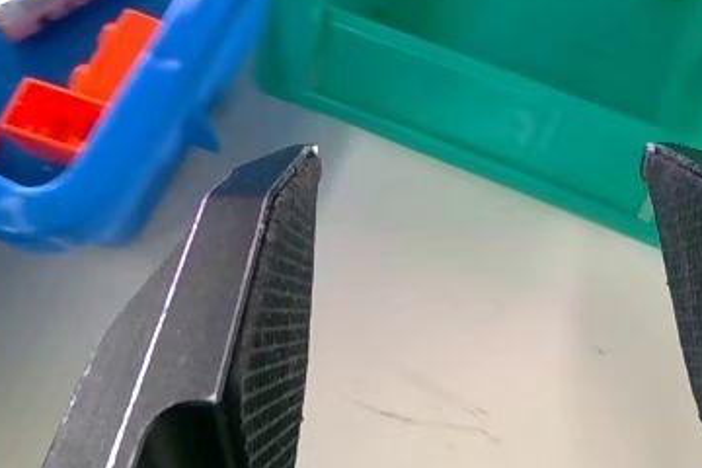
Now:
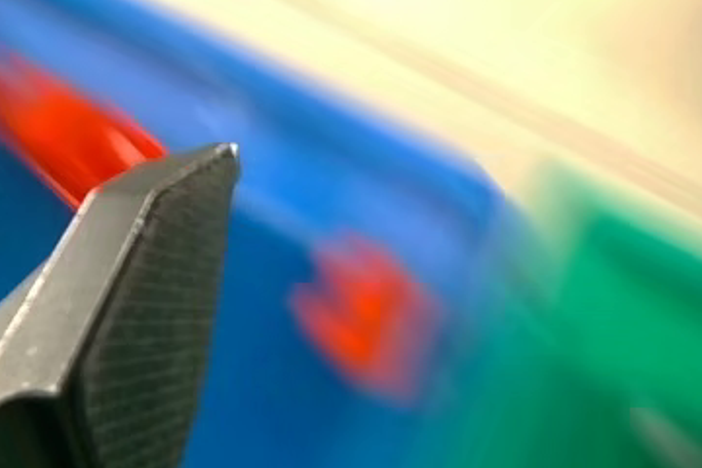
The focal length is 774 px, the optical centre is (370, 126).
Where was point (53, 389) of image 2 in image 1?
on the gripper
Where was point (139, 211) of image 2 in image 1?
on the gripper
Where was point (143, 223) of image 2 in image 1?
on the gripper
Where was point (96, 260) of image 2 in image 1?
on the gripper
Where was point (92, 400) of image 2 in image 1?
on the gripper
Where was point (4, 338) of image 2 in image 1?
on the gripper
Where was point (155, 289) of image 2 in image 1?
on the gripper
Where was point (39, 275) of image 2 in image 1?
on the gripper
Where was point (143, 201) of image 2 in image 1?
on the gripper
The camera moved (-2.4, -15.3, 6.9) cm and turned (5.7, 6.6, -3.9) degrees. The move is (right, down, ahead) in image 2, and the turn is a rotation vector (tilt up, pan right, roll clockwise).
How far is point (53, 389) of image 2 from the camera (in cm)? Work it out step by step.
In image 1: it moves with the camera, so can't triangulate
Depth ≈ 5.6 cm
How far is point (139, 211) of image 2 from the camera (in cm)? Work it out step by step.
In image 1: it moves with the camera, so can't triangulate
Depth ≈ 7.3 cm
